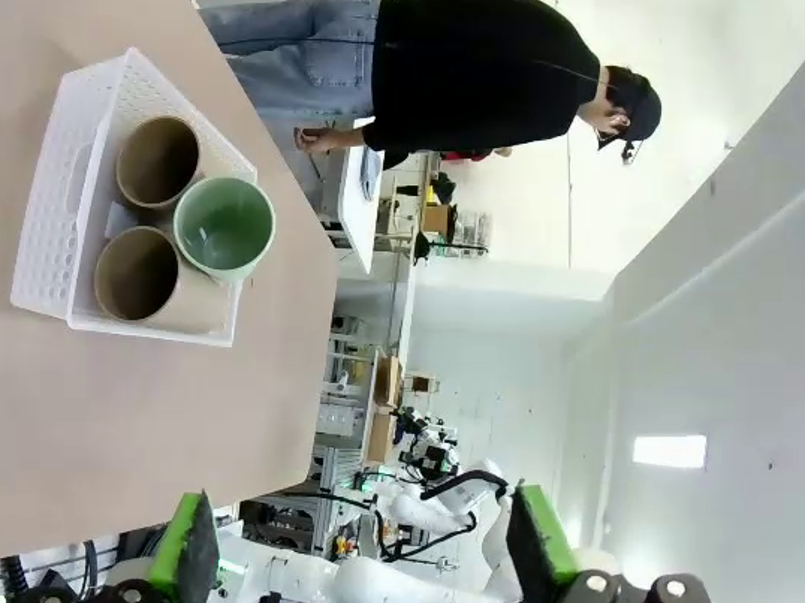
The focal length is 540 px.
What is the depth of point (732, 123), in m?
3.152
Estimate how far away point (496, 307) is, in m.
4.617
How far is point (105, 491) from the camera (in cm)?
48.8
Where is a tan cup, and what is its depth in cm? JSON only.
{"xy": [147, 288], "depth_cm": 50.5}
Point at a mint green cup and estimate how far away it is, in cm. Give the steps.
Position in the image: (223, 222)
Edge pixels: (201, 270), (246, 181)
Size in pixels = sqrt((246 - 201)^2 + (270 - 181)^2) = 100 px
Physical size: about 8.8 cm
Distance = focal length * physical size / size in pixels = 540 * 8.8 / 100 = 47.5 cm
